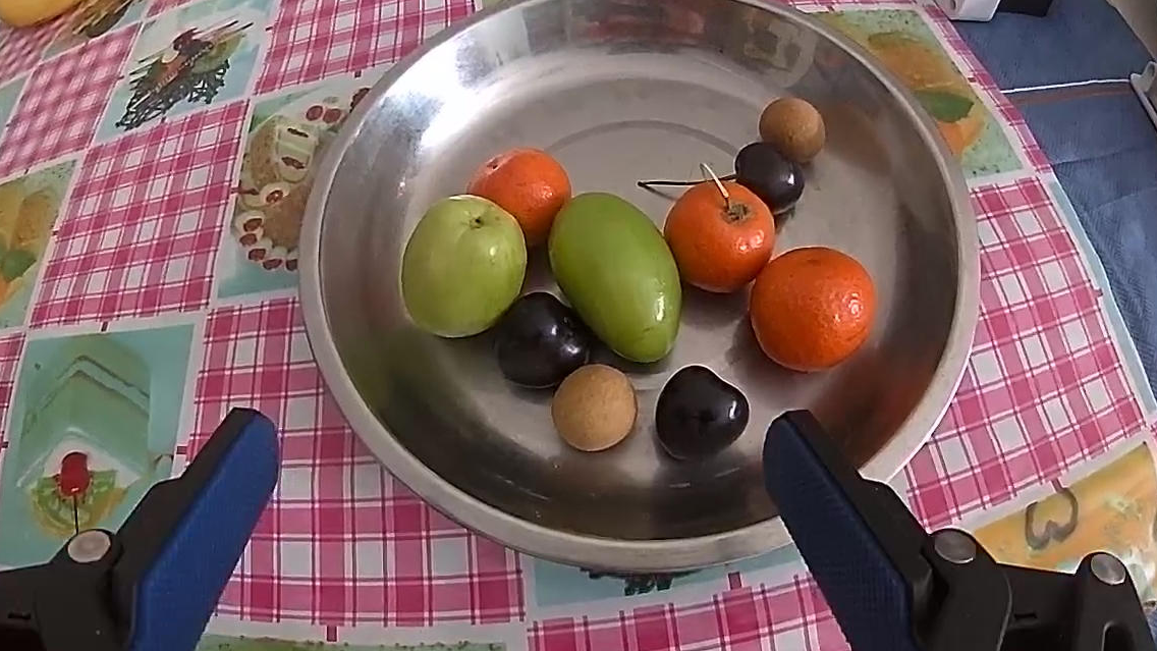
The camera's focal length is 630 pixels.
For a product photo, which of the green apple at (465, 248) or the steel bowl at (629, 83) would fit in the smaller light tent? Return JSON.
Answer: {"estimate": "the green apple"}
If a camera's view just spans the green mango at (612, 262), would the steel bowl at (629, 83) at that same distance fit inside it too? Return JSON.
Answer: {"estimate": "no"}
